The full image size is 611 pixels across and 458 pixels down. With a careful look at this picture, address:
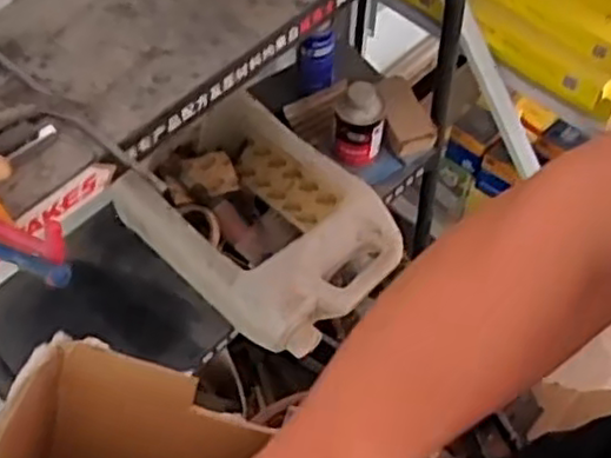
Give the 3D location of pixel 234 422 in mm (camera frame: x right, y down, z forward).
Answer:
(-46, 125, 514)

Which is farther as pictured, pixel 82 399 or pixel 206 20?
pixel 206 20

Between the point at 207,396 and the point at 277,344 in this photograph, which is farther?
the point at 207,396

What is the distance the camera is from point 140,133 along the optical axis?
2.235ft

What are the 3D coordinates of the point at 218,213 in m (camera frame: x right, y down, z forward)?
(-0.110, -0.019, 0.995)

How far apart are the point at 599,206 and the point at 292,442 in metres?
0.208

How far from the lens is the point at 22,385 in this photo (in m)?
0.455

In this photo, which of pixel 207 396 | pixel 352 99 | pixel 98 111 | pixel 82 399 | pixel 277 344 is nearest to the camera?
pixel 82 399

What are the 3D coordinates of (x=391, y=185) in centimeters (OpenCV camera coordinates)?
(11.6, -6.0, 109.4)

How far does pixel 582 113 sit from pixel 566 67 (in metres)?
0.074

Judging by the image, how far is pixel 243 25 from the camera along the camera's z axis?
76.5 cm

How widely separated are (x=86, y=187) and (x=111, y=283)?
36.9 cm

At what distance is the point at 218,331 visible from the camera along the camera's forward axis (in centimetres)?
98.0

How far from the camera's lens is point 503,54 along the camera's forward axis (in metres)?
1.113

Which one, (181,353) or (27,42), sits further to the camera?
(181,353)

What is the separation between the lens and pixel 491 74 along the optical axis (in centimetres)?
112.2

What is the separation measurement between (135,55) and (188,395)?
1.165 feet

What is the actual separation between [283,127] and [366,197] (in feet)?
0.490

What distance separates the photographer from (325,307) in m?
0.918

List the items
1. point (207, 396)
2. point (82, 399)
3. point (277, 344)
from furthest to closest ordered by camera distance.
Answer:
point (207, 396) → point (277, 344) → point (82, 399)

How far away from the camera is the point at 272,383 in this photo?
140.3cm

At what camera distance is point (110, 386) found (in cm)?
50.4

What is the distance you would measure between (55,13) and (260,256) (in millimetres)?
374
